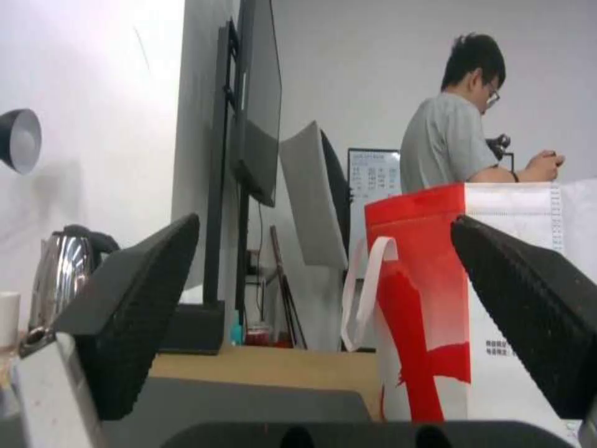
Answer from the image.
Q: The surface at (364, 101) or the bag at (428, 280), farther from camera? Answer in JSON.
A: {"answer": "surface at (364, 101)"}
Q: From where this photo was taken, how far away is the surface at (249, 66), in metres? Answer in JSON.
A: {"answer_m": 0.862}
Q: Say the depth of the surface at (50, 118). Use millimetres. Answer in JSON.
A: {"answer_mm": 885}
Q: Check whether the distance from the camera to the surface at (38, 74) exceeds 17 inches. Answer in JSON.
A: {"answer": true}
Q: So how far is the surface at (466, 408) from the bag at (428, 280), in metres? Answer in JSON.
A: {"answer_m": 0.101}
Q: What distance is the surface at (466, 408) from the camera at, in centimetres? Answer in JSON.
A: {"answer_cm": 30.3}
